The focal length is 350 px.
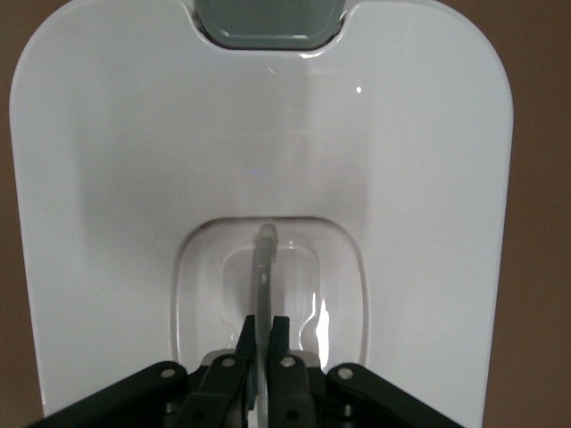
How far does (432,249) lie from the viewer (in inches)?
6.59

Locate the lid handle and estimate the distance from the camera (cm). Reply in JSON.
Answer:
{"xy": [265, 267], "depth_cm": 15.2}

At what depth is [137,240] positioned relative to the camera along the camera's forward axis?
161 mm

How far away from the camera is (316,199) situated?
0.527 feet

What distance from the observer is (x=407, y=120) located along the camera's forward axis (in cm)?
15.8

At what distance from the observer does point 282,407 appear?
0.089 m

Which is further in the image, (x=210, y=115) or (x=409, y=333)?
(x=409, y=333)

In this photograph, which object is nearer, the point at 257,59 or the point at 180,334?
the point at 257,59

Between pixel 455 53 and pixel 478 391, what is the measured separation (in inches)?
6.78

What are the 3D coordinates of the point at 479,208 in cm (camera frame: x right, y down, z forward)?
(9.3, -0.5, 16.7)

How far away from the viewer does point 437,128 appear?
0.522ft

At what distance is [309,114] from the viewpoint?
6.04 inches

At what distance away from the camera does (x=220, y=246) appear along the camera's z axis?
0.537 ft

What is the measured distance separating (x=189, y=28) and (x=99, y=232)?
99mm

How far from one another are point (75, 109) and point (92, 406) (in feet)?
0.389

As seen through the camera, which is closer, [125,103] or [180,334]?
[125,103]

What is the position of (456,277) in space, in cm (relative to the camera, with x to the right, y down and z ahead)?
(8.3, 3.0, 17.1)

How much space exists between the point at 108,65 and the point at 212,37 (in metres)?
0.046
